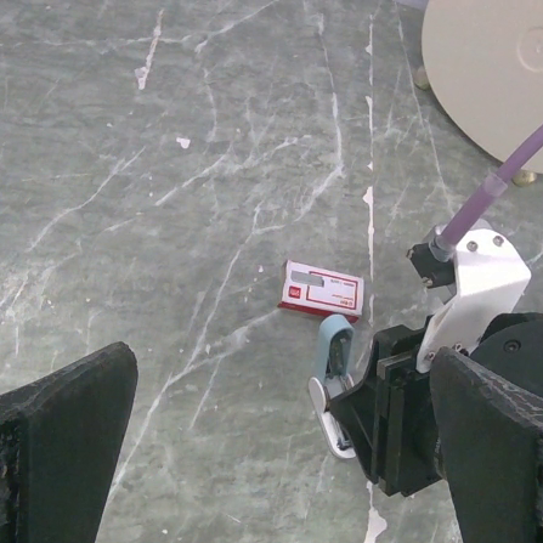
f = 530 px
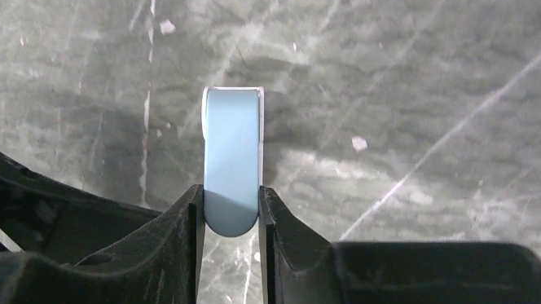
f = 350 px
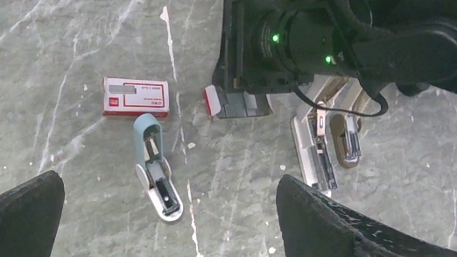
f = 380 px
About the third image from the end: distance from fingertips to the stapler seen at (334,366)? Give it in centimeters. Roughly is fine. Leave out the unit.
24
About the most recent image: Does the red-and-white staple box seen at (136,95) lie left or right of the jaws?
left
